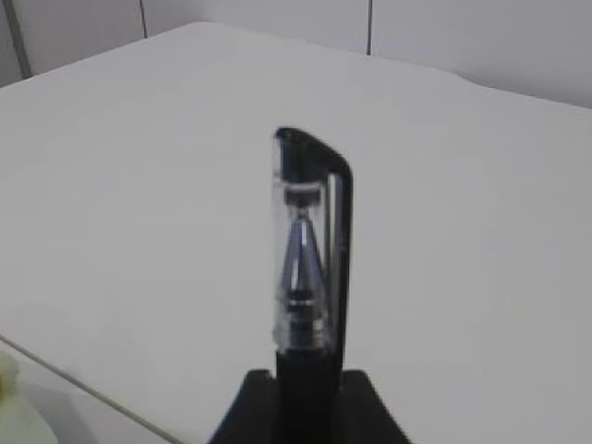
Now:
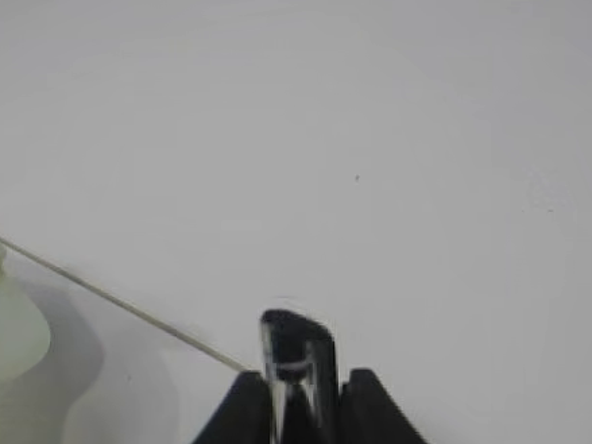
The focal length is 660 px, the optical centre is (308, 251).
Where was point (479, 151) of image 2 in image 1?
[452, 257]
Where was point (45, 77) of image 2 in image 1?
[48, 172]
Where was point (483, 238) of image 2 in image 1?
[455, 345]
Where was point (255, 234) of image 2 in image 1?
[246, 337]
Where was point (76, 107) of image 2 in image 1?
[78, 203]
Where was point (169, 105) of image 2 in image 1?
[166, 204]
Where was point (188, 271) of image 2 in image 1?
[183, 376]
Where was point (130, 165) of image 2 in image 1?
[129, 265]
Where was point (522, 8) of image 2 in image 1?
[493, 112]
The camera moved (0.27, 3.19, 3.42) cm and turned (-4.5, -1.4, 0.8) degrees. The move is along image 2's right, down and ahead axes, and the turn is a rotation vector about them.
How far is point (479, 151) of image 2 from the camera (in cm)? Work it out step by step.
Same point in image 1: (452, 257)
Lens distortion: small
Without the rotation = (452, 257) rotated by (4.5, 1.4, -0.8) degrees = (469, 203)
Parallax in y = 203 - 151 = 52 px
Pixels from centre = 203 - 251 = -48 px
Depth = (focal length * move down - pixels from centre * move ahead) / parallax = (660 * 3.19 - (-48) * 3.42) / 52 = (2105.4 - (-164.16)) / 52 = 2269.56 / 52 = 43.6 cm
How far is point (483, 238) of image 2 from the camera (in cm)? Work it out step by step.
Same point in image 1: (455, 345)
Lens distortion: small
Without the rotation = (455, 345) rotated by (4.5, 1.4, -0.8) degrees = (472, 291)
Parallax in y = 291 - 238 = 53 px
Pixels from centre = 291 - 251 = 40 px
Depth = (focal length * move down - pixels from centre * move ahead) / parallax = (660 * 3.19 - 40 * 3.42) / 53 = (2105.4 - 136.8) / 53 = 1968.6 / 53 = 37.1 cm
